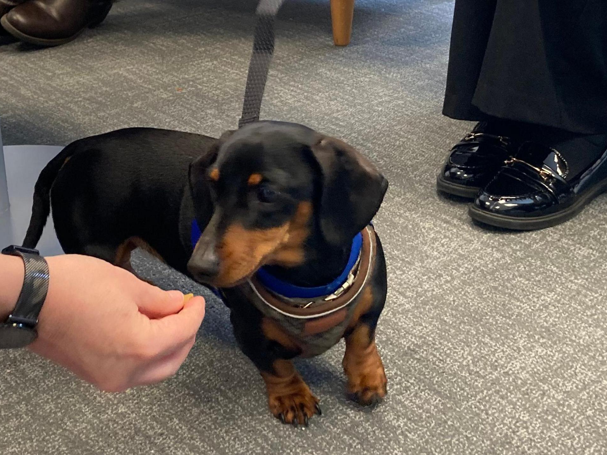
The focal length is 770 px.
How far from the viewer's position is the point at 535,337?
1.06 meters

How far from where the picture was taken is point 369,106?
71.4 inches

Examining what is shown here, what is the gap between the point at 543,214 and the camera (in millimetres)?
1314

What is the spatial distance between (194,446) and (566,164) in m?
0.84

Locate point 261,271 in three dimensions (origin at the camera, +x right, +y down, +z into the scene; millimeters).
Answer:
(-46, 48, 850)

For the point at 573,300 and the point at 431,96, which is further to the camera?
the point at 431,96

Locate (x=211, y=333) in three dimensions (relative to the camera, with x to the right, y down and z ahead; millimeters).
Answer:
(-129, 149, 1078)

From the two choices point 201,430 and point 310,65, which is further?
point 310,65

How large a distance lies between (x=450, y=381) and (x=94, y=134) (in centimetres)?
103

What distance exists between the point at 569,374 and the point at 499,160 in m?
0.54

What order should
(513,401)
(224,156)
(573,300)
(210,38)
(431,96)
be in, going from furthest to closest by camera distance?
1. (210,38)
2. (431,96)
3. (573,300)
4. (513,401)
5. (224,156)

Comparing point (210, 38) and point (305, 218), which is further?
point (210, 38)

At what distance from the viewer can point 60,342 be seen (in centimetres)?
49

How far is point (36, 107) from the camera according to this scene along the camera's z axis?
181 cm

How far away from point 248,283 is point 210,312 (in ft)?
0.97

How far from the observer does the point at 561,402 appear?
0.94 metres

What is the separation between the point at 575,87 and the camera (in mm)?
1324

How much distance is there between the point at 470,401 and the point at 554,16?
2.21 feet

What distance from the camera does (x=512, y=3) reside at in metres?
1.27

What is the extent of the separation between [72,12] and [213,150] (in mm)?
1574

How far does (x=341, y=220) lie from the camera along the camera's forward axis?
787mm

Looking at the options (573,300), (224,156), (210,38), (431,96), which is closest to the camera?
(224,156)

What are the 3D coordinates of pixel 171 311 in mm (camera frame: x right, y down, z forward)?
(-94, 60, 547)
